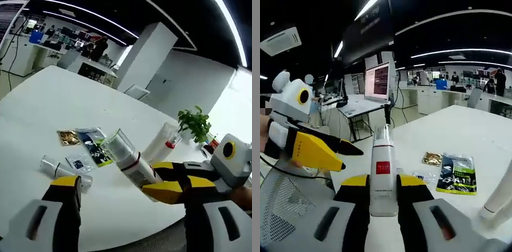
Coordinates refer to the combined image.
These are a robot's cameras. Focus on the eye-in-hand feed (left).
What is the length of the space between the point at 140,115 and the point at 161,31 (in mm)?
2784

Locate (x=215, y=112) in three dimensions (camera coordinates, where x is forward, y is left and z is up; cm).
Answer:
(207.6, -196.4, 28.6)

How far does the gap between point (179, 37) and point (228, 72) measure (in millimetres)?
1832

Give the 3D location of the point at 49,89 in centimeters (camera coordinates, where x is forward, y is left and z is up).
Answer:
(50.4, 39.5, 18.4)

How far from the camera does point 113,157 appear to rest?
13.7cm

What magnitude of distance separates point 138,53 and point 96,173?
9.652 ft

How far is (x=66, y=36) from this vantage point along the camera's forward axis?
371.5 cm

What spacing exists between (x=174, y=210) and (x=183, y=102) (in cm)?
292.8

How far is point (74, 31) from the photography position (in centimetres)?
370.0

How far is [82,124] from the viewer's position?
0.440 meters

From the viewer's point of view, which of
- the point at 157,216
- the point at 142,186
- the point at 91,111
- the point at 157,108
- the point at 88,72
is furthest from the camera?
the point at 157,108

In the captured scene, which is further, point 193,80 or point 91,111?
point 193,80

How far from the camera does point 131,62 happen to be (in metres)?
2.668

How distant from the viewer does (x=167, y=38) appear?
2.423 metres

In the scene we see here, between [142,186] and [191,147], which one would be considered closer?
[142,186]

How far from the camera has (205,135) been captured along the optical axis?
964 millimetres

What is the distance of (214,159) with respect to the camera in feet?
0.536
